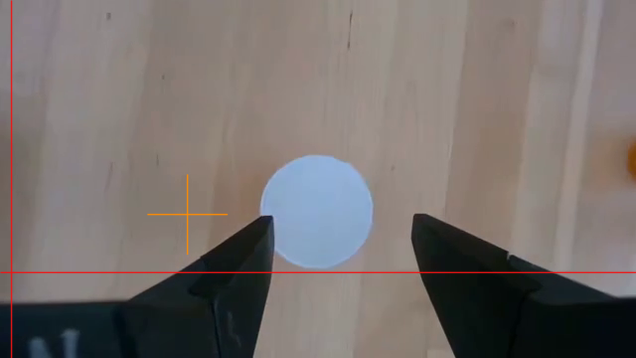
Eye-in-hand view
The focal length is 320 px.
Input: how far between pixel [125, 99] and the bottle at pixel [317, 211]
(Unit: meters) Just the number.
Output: 0.135
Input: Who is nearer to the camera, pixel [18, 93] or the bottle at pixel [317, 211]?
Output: bottle at pixel [317, 211]
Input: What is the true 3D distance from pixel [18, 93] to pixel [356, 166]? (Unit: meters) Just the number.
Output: 0.193
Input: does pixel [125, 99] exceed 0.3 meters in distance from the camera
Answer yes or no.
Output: No.
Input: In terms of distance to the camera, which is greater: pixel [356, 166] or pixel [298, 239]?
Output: pixel [356, 166]
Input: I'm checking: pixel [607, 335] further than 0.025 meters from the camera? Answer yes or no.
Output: Yes.
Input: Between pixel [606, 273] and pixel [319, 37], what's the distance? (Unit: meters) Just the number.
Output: 0.245
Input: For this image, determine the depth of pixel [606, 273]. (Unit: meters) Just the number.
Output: 0.214
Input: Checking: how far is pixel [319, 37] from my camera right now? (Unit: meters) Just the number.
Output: 0.193
